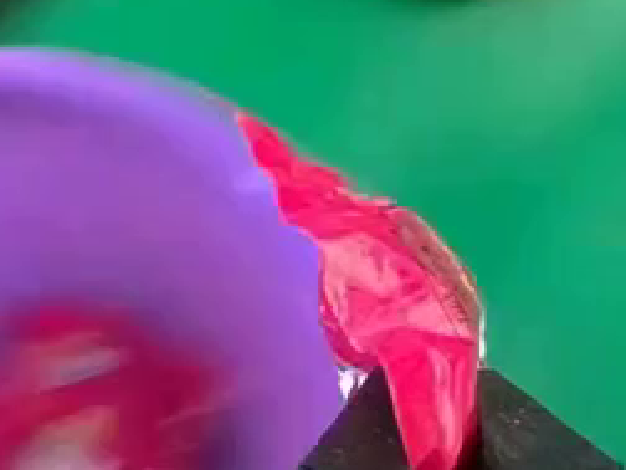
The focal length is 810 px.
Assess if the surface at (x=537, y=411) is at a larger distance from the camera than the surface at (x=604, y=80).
no
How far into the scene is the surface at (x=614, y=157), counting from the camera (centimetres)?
36.6 cm from the camera.
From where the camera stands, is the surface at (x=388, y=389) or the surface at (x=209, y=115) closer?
The surface at (x=388, y=389) is nearer.
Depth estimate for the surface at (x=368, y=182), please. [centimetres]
The depth is 33.5 cm.
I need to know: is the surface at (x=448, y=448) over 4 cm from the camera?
yes
